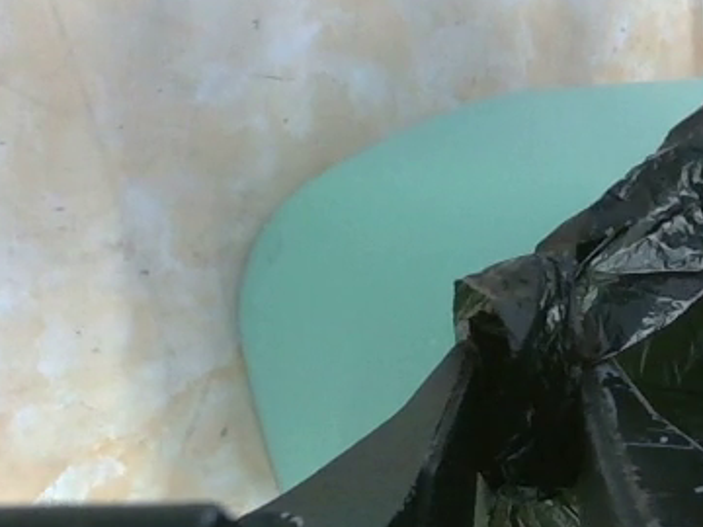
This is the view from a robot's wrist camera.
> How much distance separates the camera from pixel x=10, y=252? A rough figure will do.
23 centimeters
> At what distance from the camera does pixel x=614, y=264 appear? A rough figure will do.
13 centimeters
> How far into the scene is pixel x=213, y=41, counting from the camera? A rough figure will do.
25 centimeters
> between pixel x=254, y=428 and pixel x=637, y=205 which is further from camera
pixel x=254, y=428
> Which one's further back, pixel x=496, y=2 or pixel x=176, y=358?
pixel x=496, y=2
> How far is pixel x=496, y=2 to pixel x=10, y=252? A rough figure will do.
20 centimeters
